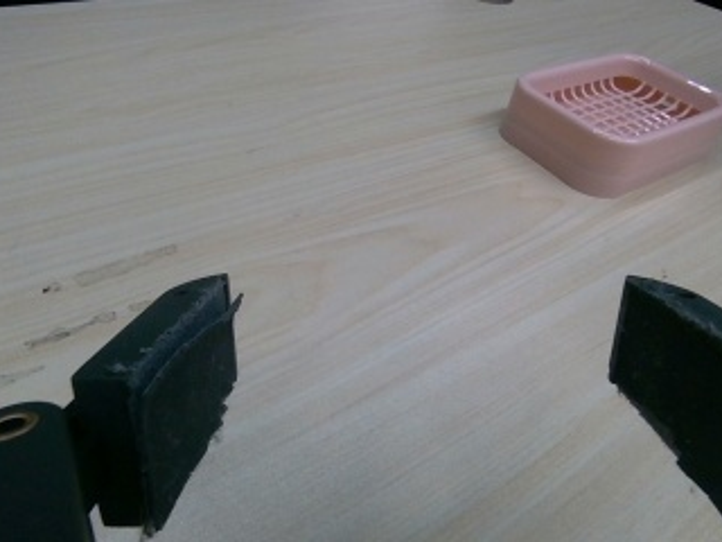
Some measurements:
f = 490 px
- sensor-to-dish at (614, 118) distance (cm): 29.3
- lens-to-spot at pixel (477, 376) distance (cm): 17.9
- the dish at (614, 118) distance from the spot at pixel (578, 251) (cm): 11.8
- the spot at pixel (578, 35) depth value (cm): 42.8
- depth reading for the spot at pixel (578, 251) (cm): 22.9
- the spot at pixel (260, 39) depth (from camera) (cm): 36.5
